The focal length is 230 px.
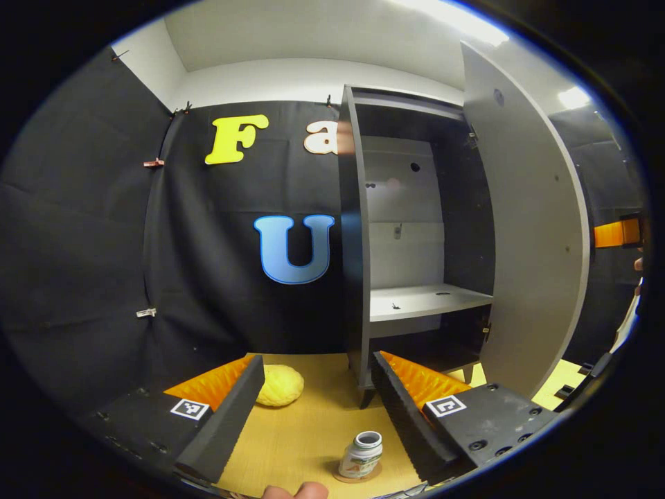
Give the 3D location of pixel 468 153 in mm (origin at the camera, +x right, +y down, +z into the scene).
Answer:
(421, -329, 522)

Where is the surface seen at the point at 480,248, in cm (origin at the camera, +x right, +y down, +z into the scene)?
(42.5, -0.4, 53.3)

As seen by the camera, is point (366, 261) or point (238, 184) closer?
point (366, 261)

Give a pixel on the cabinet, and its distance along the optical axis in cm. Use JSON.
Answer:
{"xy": [406, 235], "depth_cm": 72.5}

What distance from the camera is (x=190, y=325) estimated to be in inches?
29.93

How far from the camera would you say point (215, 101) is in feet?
2.711

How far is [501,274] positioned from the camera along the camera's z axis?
1.427 feet

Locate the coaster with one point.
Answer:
[371, 475]

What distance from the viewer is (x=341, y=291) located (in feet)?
2.937

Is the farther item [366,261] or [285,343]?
[285,343]

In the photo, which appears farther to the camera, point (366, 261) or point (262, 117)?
point (262, 117)

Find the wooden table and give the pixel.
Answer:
(302, 436)

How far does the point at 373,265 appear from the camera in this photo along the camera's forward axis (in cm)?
71.7

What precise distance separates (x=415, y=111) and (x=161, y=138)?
1.091 metres

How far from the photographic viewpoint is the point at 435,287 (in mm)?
681

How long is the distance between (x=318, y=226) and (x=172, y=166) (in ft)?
2.449

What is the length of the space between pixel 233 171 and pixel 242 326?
748 millimetres

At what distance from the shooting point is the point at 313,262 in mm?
877

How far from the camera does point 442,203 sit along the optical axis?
73.8cm

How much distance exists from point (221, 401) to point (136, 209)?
3.065 ft
